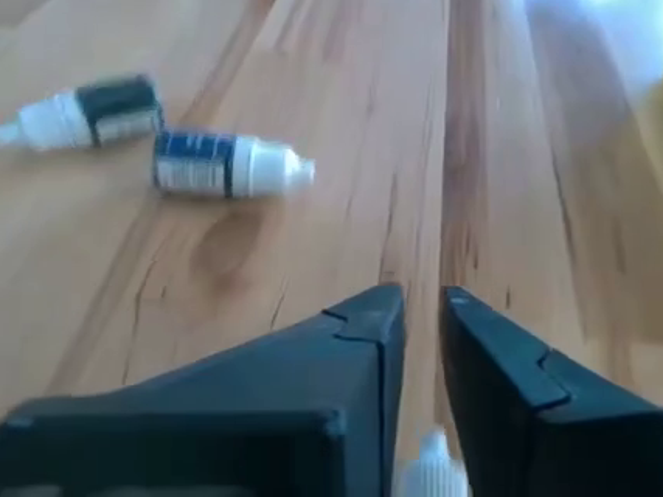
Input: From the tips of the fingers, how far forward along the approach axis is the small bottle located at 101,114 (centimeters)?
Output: approx. 6.9 cm
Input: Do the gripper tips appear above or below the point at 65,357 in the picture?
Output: above
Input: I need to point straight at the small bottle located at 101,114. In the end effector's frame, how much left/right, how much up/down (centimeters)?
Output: 10.1 cm to the left and 3.0 cm up
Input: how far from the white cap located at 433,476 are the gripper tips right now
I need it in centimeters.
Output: approx. 4.5 cm
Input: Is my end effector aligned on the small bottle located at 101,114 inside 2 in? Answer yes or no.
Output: no
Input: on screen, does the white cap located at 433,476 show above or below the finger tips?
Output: below
